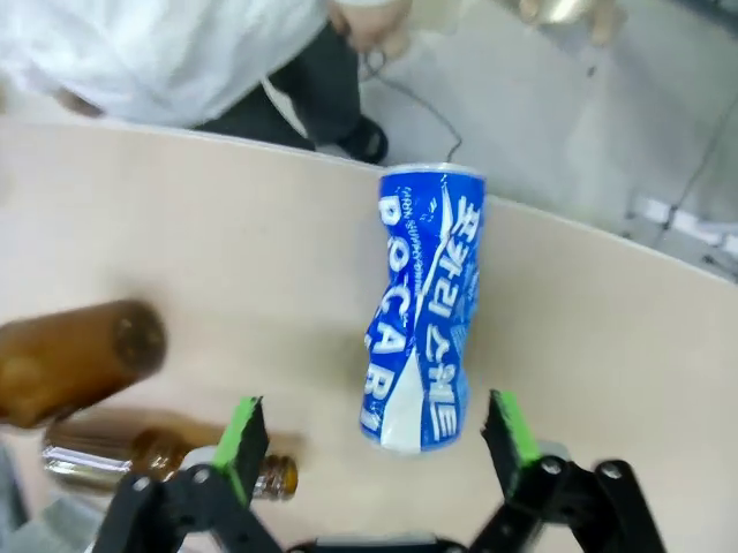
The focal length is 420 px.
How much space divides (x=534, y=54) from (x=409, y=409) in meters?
1.204

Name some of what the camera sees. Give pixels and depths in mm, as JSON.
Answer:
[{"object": "dented blue can", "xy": [421, 312], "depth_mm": 182}]

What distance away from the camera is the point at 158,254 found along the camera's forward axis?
248mm

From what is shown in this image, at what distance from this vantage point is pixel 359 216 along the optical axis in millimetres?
231

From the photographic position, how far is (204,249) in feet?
0.799

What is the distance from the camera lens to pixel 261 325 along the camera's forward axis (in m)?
0.242

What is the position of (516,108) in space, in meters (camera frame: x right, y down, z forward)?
(0.411, -0.490, 1.045)

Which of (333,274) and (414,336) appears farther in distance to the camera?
(333,274)

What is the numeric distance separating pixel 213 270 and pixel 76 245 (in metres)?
0.126

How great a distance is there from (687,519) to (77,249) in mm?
508

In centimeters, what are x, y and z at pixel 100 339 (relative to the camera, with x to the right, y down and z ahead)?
(-14.6, 3.0, 19.4)

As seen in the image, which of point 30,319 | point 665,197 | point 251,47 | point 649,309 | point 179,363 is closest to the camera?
point 30,319

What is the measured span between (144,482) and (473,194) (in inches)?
6.48

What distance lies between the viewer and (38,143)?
0.258 metres

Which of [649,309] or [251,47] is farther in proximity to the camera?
[251,47]

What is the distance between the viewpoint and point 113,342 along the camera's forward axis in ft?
0.667

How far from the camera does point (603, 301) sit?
0.215m

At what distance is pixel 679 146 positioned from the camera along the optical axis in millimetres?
981
